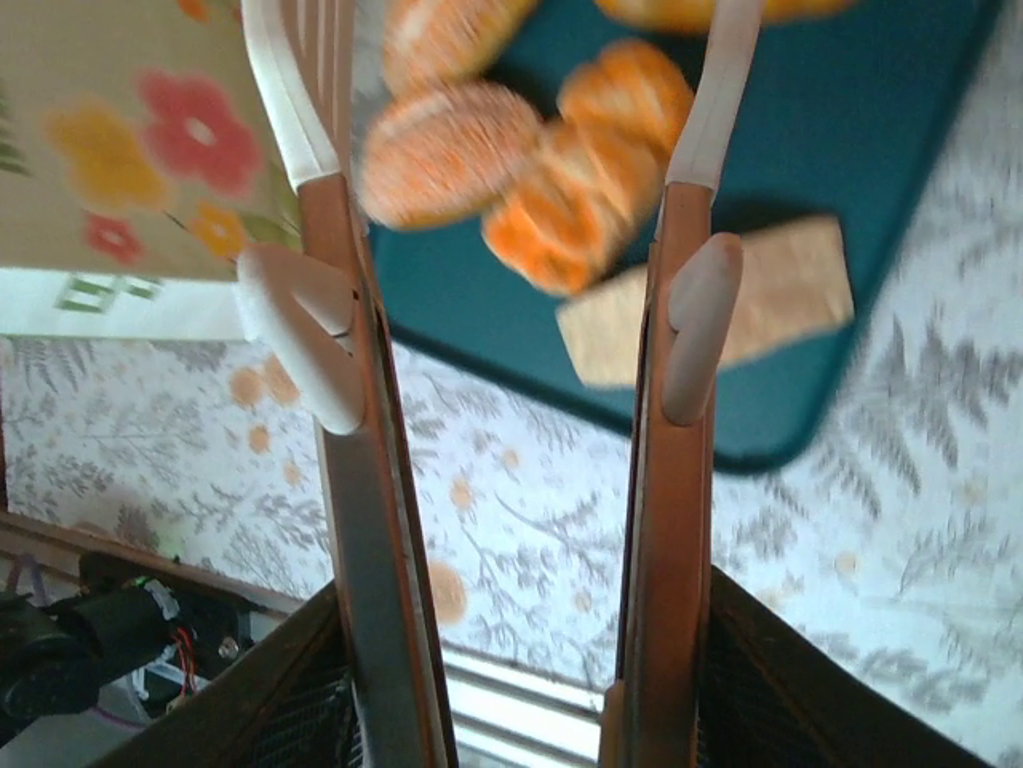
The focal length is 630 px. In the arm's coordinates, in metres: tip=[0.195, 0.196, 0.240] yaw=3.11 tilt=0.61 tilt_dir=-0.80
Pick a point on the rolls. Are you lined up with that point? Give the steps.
Rolls: at (449, 152)
Where the gripper would land, going straight down: (736, 430)
Offset right in the image ≈ -0.121 m
Offset up in the image ≈ 0.133 m
Image right, in the arm's axes = (cos(yaw), sin(yaw)) = (cos(3.11), sin(3.11)) = (-1.000, 0.032)
Image up, in the arm's axes = (-sin(yaw), cos(yaw)) = (-0.032, -1.000)
Move = offset right × image right + offset up × image up = -0.121 × (-1.000, 0.032) + 0.133 × (-0.032, -1.000) = (0.117, -0.137) m
New position = tip + move = (0.195, 0.196) + (0.117, -0.137) = (0.312, 0.059) m
Length of the move = √(0.117² + (-0.137)²) = 0.180 m
Lined up (within 0.02 m)? 0.180 ≥ 0.02, so no
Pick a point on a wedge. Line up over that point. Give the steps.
Wedge: at (792, 285)
Where the gripper would land, going straight down: (736, 430)
Offset right in the image ≈ 0.026 m
Offset up in the image ≈ 0.065 m
Image right, in the arm's axes = (cos(yaw), sin(yaw)) = (cos(3.11), sin(3.11)) = (-1.000, 0.032)
Image up, in the arm's axes = (-sin(yaw), cos(yaw)) = (-0.032, -1.000)
Move = offset right × image right + offset up × image up = 0.026 × (-1.000, 0.032) + 0.065 × (-0.032, -1.000) = (-0.028, -0.064) m
New position = tip + move = (0.195, 0.196) + (-0.028, -0.064) = (0.167, 0.132) m
Length of the move = √((-0.028)² + (-0.064)²) = 0.070 m
Lined up before moving (within 0.02 m)? 0.070 ≥ 0.02, so no
